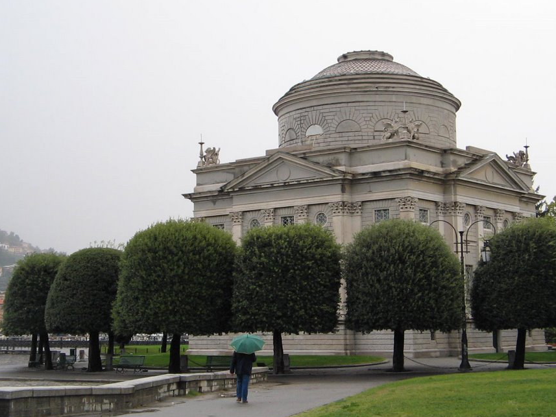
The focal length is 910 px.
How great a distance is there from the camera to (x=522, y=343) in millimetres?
49035

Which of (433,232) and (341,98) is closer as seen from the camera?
(433,232)

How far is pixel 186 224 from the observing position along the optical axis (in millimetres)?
53309

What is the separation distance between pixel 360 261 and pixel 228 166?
27236 millimetres

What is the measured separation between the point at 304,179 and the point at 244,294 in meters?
18.5

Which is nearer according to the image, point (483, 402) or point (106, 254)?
point (483, 402)

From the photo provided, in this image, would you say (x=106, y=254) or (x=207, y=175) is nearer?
(x=106, y=254)

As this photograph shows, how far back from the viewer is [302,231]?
5152cm

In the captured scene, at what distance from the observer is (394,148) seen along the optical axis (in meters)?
65.2

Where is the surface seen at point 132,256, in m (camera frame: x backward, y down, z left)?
(-53.08, 2.82, 8.56)

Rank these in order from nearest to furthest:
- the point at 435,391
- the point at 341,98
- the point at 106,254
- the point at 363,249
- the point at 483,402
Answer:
the point at 483,402
the point at 435,391
the point at 363,249
the point at 106,254
the point at 341,98

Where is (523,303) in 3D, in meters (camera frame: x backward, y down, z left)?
(-50.33, 5.31, -13.68)

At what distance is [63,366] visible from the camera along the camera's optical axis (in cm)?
6267

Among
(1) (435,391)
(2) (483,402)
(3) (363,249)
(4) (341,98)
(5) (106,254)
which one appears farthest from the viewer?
(4) (341,98)

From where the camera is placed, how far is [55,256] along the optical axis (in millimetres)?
67543

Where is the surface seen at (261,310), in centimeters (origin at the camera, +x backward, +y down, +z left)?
(-5008, 567, 90)

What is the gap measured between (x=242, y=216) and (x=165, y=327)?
21.9 m

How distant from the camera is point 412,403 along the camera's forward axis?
2505cm

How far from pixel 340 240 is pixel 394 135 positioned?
878 centimetres

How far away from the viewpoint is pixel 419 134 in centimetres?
7298

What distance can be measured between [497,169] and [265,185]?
18.3m

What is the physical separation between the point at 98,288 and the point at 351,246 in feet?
58.7

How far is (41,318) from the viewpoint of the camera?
64886 millimetres
